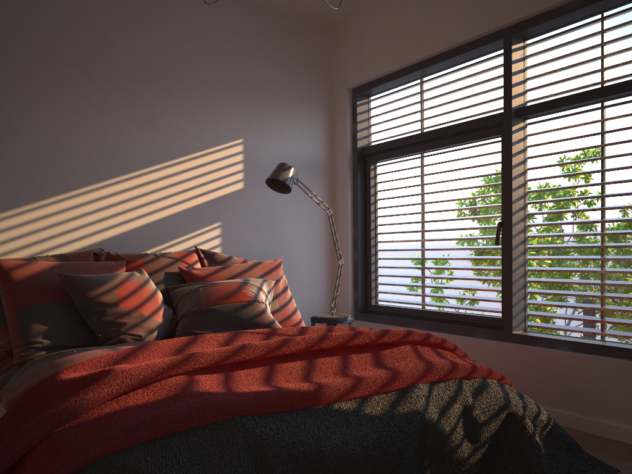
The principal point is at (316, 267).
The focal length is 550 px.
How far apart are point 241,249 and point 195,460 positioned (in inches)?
108

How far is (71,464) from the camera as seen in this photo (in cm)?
146

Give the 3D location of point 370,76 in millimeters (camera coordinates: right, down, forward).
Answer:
(426, -1501, 4312)

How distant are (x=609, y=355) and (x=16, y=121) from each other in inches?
144

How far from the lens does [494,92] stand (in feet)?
11.7

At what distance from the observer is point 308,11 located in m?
4.37

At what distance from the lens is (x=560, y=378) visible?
10.1ft

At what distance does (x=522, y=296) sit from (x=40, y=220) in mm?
3044

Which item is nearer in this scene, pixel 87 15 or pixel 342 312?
pixel 87 15

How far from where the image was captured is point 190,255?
3.71 m

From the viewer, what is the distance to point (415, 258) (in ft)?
13.8

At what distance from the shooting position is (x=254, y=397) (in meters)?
1.78

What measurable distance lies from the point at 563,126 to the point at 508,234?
0.70 meters

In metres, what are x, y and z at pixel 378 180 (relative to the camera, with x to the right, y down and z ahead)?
(0.51, -0.72, 4.52)

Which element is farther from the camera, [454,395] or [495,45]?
[495,45]

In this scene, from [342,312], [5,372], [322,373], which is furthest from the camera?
[342,312]

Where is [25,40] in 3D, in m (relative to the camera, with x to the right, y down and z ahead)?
(-1.77, -1.38, 3.34)

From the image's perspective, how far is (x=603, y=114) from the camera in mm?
3011

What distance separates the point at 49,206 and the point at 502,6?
305 centimetres

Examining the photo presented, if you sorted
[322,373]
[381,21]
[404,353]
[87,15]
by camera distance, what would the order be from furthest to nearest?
[381,21] > [87,15] > [404,353] > [322,373]

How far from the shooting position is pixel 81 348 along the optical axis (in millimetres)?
2643

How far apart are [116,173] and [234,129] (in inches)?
38.3

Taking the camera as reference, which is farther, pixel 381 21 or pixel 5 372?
pixel 381 21
